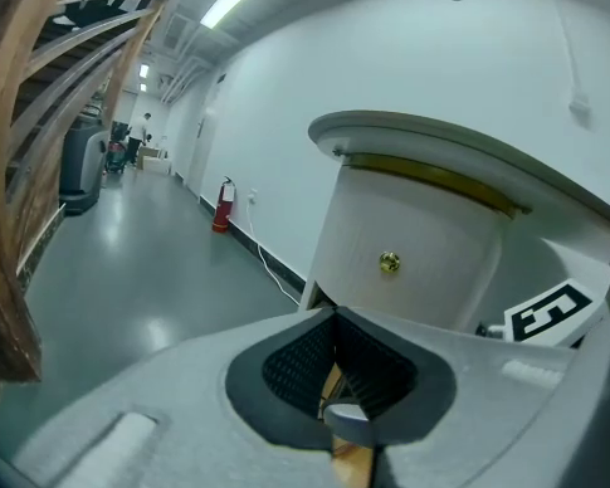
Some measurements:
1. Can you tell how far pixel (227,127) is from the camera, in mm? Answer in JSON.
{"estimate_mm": 1849}
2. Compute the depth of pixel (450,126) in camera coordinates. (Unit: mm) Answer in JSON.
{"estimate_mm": 122}
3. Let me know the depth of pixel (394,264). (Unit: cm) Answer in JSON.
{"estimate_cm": 22.6}
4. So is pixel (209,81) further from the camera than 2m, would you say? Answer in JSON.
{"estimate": true}
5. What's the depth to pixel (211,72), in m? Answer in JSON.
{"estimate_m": 2.594}
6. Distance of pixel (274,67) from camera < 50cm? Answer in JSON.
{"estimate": false}
